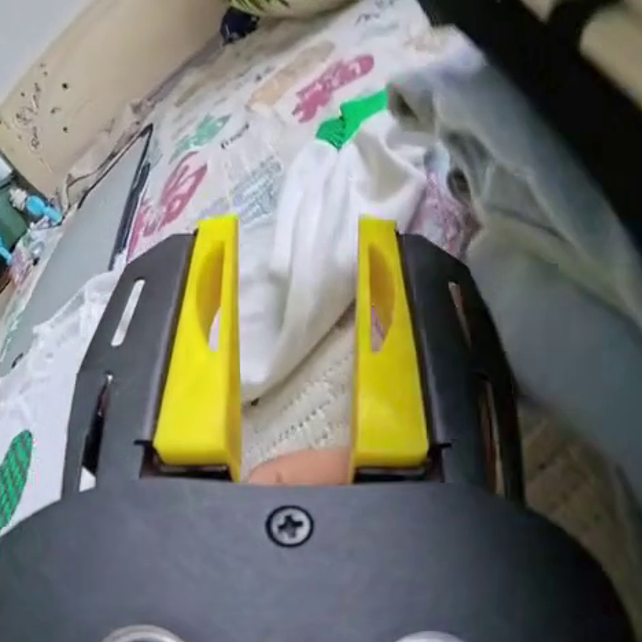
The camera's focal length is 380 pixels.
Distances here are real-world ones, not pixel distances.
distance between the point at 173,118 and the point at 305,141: 85.6 centimetres.
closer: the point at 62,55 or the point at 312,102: The point at 312,102.
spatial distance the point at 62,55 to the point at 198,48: 73.0 centimetres.
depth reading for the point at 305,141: 38.8 centimetres.
